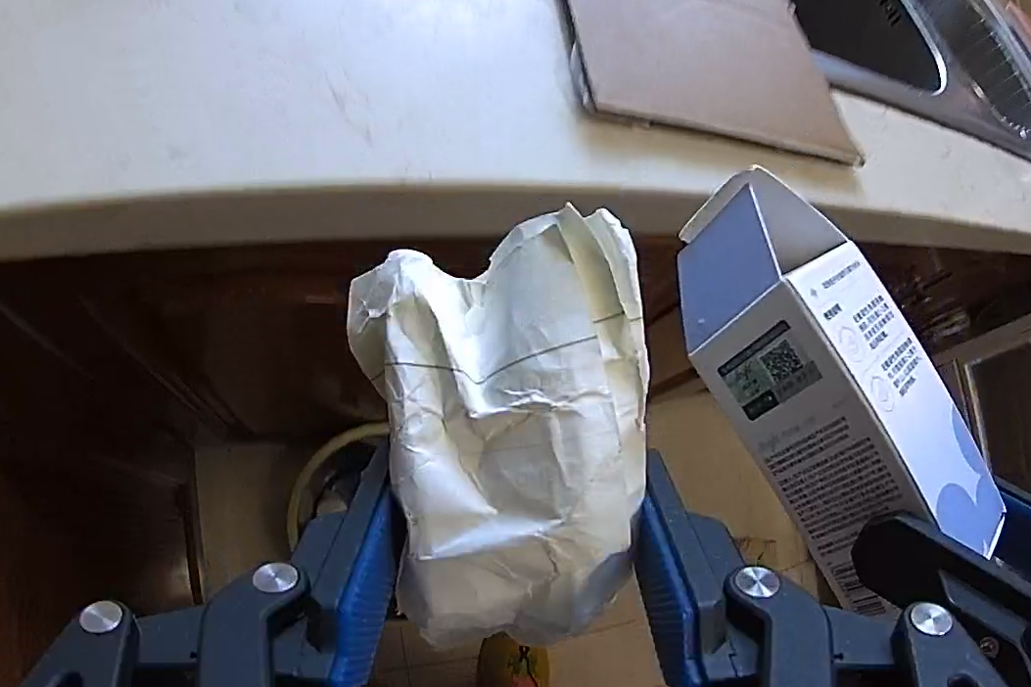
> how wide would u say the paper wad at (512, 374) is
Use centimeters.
4.6 cm
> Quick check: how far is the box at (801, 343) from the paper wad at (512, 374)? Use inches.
2.5 in
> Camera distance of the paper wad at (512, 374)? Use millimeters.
102 mm
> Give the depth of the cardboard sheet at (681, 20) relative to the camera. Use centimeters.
27.5 cm
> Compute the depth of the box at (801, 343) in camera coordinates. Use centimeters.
11.7 cm
